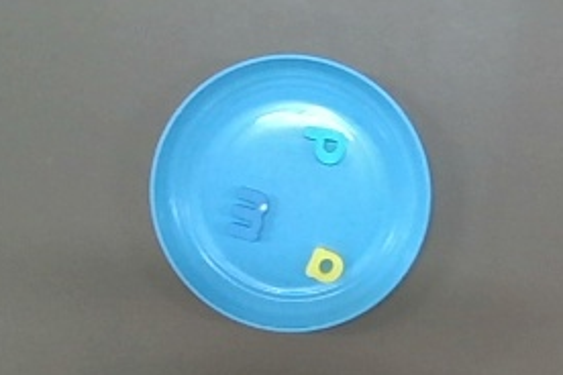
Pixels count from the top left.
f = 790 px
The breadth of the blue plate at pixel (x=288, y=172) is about 19.6 cm.
